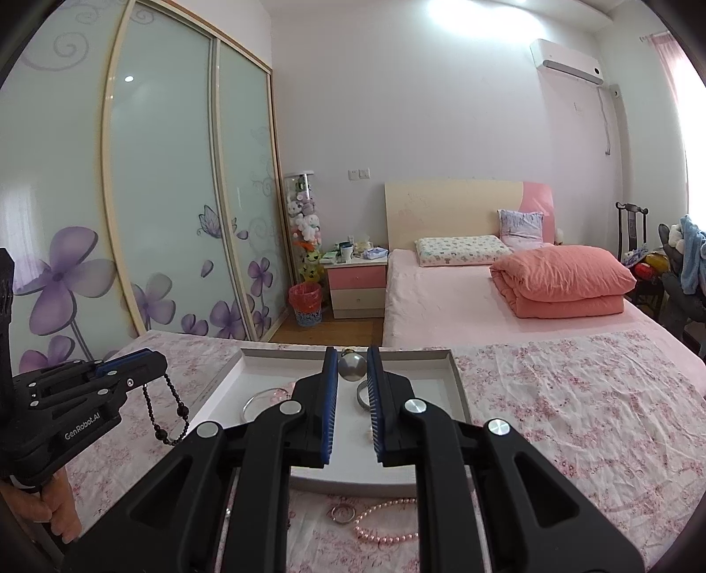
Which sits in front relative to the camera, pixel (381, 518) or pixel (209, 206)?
pixel (381, 518)
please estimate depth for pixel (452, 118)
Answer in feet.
5.9 feet
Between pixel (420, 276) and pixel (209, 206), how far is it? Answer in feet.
4.3 feet
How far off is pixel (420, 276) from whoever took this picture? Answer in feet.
5.2 feet
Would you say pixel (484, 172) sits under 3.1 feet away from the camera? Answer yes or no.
no
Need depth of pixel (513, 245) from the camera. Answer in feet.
5.7 feet
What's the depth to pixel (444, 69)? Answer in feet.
5.4 feet
